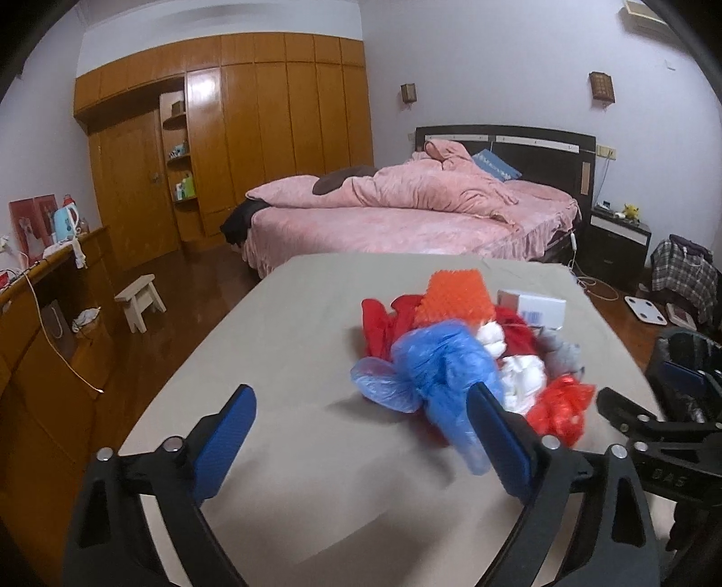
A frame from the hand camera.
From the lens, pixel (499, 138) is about 1887 mm away.
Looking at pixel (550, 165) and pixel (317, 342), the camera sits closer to pixel (317, 342).
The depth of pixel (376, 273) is 462 mm.
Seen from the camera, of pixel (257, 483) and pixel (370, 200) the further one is pixel (370, 200).
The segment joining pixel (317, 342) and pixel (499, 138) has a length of 2537 mm.
